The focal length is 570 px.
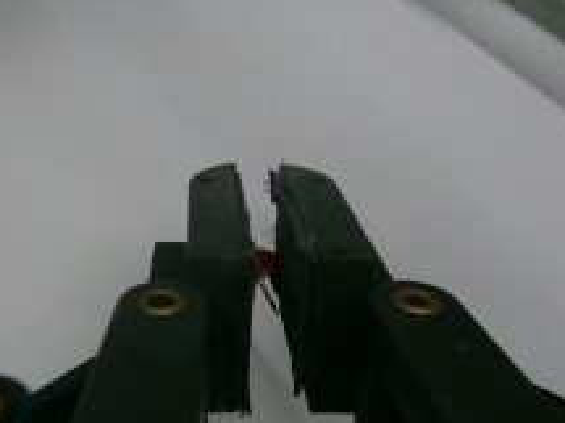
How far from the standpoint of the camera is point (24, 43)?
0.170 meters

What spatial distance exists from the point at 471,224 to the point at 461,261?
11 millimetres

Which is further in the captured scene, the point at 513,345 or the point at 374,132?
the point at 374,132

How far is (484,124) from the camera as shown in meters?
0.160

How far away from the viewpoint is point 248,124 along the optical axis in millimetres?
157

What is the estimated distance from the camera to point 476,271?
0.138 meters

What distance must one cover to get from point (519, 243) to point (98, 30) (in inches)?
5.28

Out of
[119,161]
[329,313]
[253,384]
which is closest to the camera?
[329,313]

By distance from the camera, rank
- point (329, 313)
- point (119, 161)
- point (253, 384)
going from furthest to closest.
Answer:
point (119, 161) → point (253, 384) → point (329, 313)

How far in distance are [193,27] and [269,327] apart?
4.06 inches

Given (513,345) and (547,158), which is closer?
(513,345)

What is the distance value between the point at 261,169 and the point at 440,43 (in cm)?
7.1

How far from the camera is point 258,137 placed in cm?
15.4

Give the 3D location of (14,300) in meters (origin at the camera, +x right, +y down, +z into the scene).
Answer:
(-0.063, 0.021, 0.128)

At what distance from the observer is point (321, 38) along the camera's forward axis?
0.572 feet

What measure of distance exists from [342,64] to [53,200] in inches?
3.58

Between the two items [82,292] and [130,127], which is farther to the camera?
[130,127]

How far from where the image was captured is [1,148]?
0.149 metres

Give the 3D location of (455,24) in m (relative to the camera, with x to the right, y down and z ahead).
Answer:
(0.052, -0.057, 0.179)

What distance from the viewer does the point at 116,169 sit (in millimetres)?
147

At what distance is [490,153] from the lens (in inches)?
6.12

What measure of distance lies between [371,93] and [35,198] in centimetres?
9.6

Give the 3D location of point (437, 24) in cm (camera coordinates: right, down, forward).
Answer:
(4.7, -5.7, 17.9)
